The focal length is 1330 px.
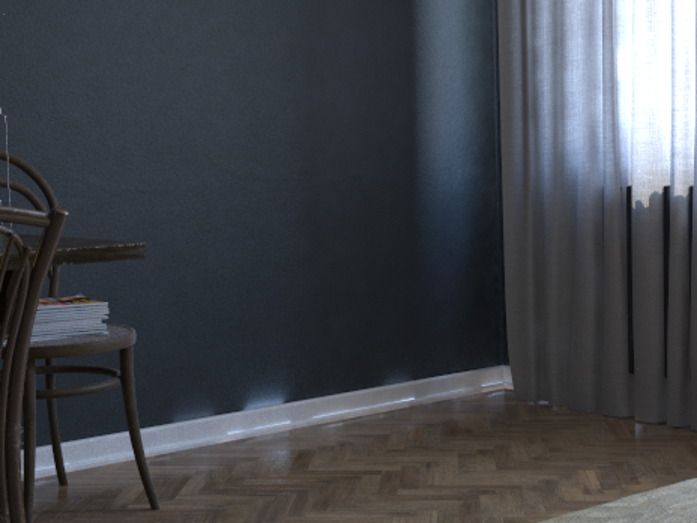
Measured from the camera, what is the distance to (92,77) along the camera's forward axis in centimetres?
377

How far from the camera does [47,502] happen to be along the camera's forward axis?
3407 mm

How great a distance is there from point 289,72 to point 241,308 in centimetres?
77

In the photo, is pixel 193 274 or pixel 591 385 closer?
pixel 193 274

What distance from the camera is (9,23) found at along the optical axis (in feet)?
11.8

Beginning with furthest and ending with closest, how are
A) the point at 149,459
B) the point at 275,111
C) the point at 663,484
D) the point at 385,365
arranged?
1. the point at 385,365
2. the point at 275,111
3. the point at 149,459
4. the point at 663,484

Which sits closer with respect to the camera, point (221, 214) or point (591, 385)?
point (221, 214)

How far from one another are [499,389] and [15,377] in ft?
9.71

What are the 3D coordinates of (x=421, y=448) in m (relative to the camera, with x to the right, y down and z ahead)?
(0.21, 0.55, 3.94)

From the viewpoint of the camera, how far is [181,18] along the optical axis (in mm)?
3954

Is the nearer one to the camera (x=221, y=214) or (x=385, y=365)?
(x=221, y=214)

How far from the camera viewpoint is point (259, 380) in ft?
13.8

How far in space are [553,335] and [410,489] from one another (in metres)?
1.19

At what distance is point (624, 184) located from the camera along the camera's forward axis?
428 centimetres

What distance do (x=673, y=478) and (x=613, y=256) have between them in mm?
939

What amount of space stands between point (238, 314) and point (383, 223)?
669 mm

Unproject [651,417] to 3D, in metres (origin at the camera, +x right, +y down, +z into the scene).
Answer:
(0.94, 0.49, 4.21)

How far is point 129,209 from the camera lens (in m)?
3.87

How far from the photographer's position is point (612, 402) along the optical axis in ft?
14.2

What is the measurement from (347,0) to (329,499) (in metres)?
1.76

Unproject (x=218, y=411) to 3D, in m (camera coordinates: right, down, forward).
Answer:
(-0.40, 0.46, 4.11)

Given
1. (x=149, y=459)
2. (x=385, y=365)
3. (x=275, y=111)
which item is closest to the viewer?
(x=149, y=459)

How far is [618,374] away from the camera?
4.30m
